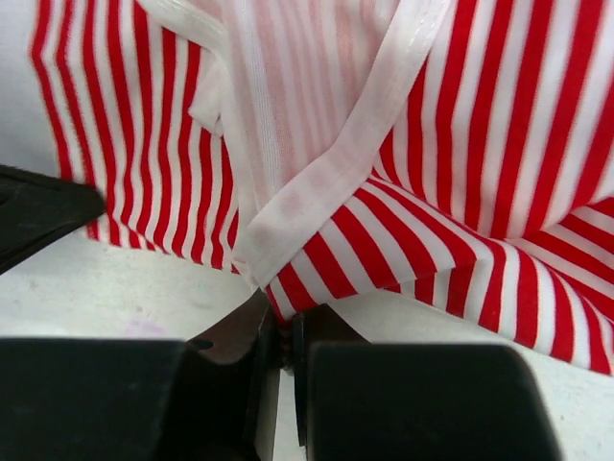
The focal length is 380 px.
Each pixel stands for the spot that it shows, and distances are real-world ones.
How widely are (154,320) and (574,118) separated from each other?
0.201 m

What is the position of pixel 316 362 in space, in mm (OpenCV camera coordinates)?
(1, 11, 33)

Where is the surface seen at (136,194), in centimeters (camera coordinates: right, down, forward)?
(-7.8, -1.9, 17.1)

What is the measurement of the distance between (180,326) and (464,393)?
0.188 m

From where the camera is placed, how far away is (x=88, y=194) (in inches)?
6.75

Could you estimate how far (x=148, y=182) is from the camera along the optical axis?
6.59 inches

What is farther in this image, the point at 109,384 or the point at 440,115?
the point at 440,115

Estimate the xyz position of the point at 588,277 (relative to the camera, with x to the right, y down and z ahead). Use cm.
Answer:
(9.2, 1.3, 12.2)

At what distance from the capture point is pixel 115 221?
0.584 ft

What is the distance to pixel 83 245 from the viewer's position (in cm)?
19.6

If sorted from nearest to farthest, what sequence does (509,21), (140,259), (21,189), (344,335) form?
1. (344,335)
2. (509,21)
3. (21,189)
4. (140,259)

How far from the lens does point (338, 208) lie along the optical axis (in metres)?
0.127

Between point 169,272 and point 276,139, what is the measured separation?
3.85 inches

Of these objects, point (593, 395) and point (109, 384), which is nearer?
point (109, 384)

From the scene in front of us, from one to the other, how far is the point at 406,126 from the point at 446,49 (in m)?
0.025

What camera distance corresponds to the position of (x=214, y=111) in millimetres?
144

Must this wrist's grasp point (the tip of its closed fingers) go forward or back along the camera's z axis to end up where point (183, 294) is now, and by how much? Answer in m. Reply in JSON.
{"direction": "forward", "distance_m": 0.041}

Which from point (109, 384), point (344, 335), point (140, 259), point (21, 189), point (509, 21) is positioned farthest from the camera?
point (140, 259)

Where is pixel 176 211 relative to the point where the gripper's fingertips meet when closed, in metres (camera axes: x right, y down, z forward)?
(-0.052, -0.027, 0.018)

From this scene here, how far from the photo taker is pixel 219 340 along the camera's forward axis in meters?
0.078

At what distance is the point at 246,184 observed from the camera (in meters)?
0.139

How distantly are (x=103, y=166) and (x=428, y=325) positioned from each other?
0.163 m

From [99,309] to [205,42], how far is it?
154 millimetres

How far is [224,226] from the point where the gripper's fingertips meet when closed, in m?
0.037

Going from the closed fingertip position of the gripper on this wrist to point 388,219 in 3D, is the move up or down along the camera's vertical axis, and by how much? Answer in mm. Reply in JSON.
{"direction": "up", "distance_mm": 22}

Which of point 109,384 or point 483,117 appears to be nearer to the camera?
point 109,384

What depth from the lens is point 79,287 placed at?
206mm
